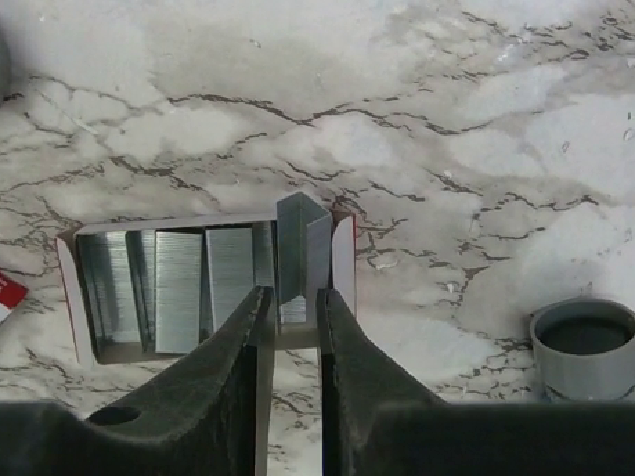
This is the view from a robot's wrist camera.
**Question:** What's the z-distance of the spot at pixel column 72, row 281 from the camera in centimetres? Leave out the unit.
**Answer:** 16.4

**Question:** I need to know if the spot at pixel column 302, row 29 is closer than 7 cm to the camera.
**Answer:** no

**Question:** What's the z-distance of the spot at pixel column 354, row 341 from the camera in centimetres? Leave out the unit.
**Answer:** 10.6

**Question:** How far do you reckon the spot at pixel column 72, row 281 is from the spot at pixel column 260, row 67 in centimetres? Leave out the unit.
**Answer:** 7.7

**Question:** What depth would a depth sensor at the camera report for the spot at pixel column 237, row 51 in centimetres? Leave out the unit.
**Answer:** 15.1

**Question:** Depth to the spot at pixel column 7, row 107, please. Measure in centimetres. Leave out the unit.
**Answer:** 15.0

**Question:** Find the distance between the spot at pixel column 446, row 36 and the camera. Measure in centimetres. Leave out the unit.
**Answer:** 15.4

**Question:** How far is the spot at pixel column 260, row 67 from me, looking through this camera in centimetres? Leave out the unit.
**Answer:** 15.3

